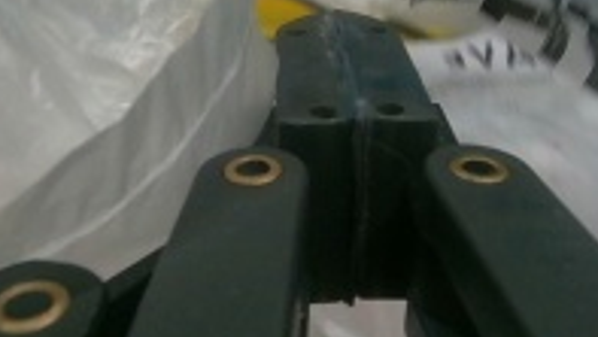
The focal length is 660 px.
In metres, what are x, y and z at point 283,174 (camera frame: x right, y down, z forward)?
(-0.002, 0.001, 0.081)

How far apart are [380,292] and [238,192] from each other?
0.033m

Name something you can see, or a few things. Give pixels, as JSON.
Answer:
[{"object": "bag", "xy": [28, 80]}]

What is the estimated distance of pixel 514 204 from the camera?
0.075 meters

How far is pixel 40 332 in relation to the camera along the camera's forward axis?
0.195ft

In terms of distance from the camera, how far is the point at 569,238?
0.069 metres

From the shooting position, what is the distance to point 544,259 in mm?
66

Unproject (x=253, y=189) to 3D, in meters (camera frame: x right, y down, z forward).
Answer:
(-0.005, 0.002, 0.078)

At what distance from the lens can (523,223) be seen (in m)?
0.071

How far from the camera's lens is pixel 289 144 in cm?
9.2

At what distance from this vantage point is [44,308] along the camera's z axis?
0.064 meters

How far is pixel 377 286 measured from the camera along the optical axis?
0.326 feet
